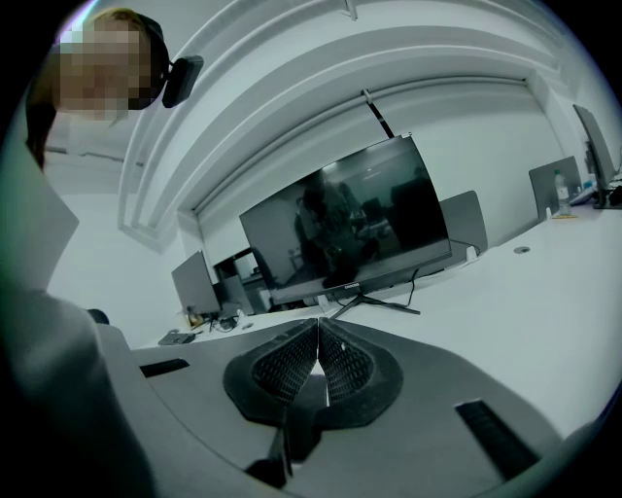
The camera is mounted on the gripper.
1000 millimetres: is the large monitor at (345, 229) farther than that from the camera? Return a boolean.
false
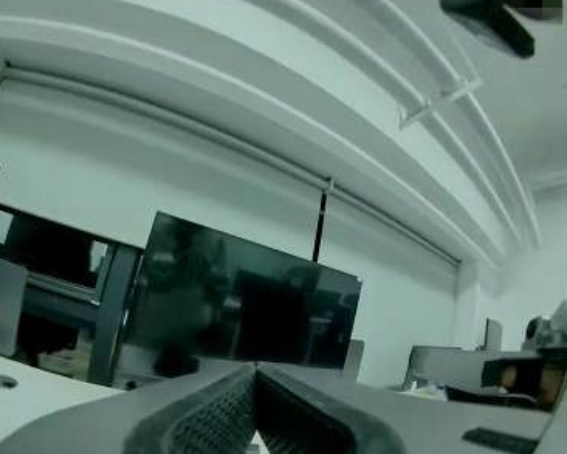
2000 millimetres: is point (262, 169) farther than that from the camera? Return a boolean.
false
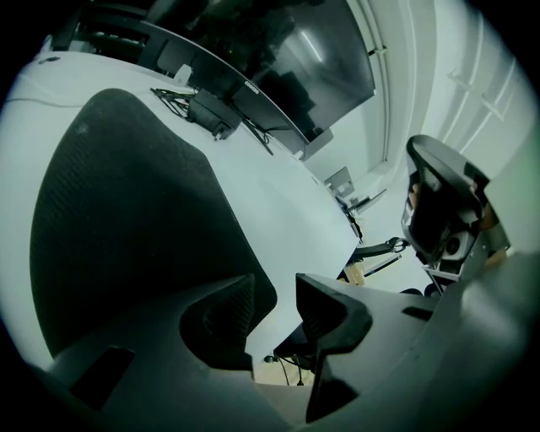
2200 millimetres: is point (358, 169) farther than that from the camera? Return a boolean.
false
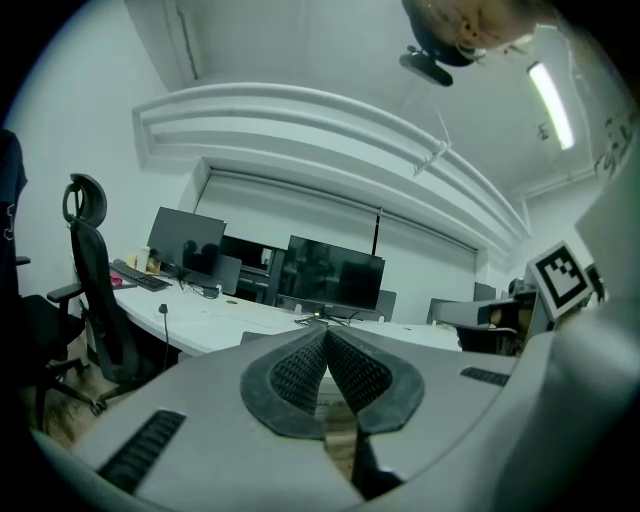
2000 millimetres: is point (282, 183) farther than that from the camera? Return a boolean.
false
